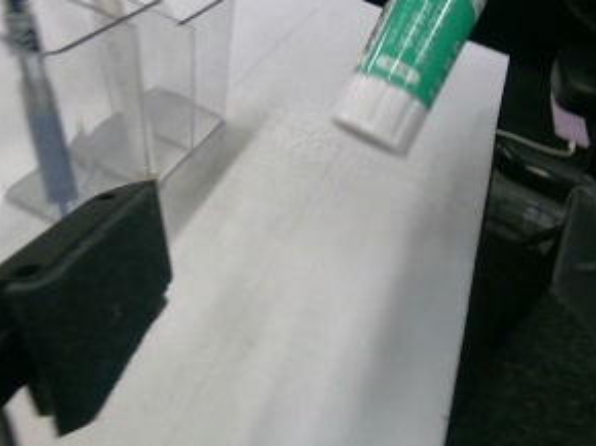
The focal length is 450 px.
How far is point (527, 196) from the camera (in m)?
0.844
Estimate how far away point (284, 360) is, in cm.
20.7
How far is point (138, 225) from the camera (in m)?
0.083
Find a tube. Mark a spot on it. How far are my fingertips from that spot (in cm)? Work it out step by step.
Where the fingertips would meet: at (352, 227), depth ≈ 10.8 cm
Tube: at (422, 31), depth ≈ 12.1 cm
Ahead = object depth − fingertip depth = 12.1 − 10.8 = 1.3 cm
Right of the fingertips ≈ 2.0 cm
Down from the fingertips ≈ -5.4 cm
Distance = √(ahead² + right² + down²) = √(1.3² + 2.0² + (-5.4)²) = 5.9 cm
